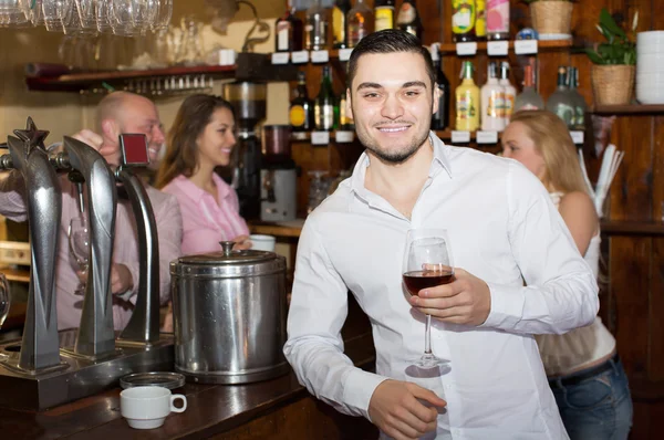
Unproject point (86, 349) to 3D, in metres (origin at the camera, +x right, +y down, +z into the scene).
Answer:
(-0.58, 0.31, 2.06)

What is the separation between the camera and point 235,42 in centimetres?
524

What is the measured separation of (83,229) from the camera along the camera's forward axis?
2068 mm

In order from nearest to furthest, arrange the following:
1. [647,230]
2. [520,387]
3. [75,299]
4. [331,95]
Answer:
[520,387] < [75,299] < [647,230] < [331,95]

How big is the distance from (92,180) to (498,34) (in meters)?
2.51

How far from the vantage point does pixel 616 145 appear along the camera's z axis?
4055 mm

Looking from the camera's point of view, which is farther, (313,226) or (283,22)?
(283,22)

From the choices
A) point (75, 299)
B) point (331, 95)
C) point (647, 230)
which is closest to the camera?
point (75, 299)

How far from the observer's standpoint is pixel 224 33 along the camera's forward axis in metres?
5.26

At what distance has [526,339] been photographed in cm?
191

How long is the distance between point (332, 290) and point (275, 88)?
3228 mm

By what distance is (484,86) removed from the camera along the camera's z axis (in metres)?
4.04

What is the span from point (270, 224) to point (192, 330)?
8.29ft

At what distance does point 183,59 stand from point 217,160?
1492 mm

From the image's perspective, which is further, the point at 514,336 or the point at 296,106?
the point at 296,106

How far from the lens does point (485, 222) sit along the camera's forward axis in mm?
1865

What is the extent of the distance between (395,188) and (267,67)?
9.45ft

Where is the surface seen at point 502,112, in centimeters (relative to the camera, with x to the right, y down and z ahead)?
(78, -49, 399)

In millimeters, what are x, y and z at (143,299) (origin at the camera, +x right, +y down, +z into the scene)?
(-474, 199, 2201)

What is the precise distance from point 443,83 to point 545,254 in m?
2.56

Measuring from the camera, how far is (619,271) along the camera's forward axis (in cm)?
403

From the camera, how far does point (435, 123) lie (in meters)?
4.27

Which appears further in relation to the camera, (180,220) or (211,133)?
(211,133)
